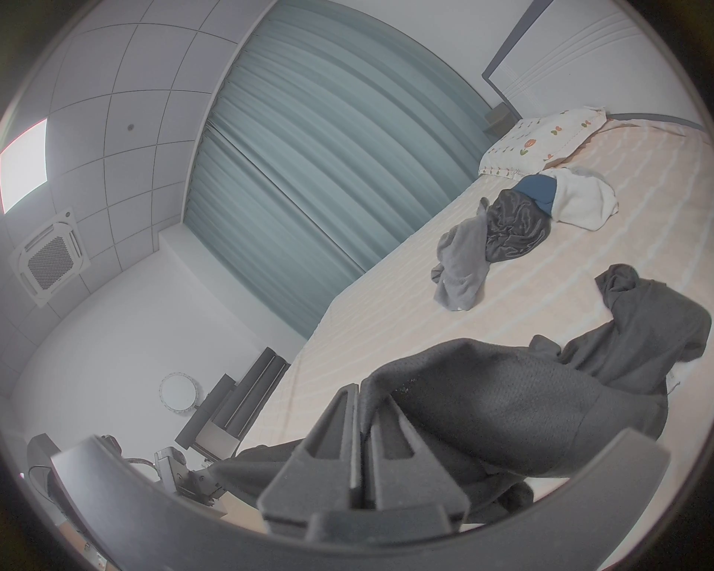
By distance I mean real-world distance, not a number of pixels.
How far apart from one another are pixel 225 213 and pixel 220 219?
160 mm

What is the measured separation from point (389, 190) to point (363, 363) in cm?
132.9

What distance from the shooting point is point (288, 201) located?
1699 millimetres

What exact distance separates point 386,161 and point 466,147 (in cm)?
63.0

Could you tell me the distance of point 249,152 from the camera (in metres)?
1.515

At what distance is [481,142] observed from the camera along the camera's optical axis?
1.079m

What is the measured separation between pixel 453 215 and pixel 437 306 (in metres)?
0.626

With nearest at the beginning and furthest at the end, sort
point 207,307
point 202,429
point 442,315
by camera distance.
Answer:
point 442,315
point 202,429
point 207,307

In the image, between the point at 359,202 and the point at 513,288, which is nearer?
the point at 513,288

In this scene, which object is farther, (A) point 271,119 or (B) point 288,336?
(B) point 288,336

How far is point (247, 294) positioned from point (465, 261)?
287.0 cm

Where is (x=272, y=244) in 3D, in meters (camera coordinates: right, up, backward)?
(-0.941, 0.471, -2.031)

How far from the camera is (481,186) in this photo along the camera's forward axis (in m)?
0.811

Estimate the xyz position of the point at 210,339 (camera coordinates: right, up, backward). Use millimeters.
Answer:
(-2036, -745, -2227)

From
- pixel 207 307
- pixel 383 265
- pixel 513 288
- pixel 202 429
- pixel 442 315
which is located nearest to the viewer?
pixel 513 288

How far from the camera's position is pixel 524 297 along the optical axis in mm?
272

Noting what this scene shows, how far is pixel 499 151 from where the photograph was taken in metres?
0.644

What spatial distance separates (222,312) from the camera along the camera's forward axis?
2332mm

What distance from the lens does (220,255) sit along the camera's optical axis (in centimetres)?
245.3

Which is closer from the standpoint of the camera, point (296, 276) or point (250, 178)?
point (250, 178)

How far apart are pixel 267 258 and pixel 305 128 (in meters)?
1.466

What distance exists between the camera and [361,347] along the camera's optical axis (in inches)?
25.32

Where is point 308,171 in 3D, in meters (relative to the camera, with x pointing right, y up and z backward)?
(-0.414, 0.995, -1.496)
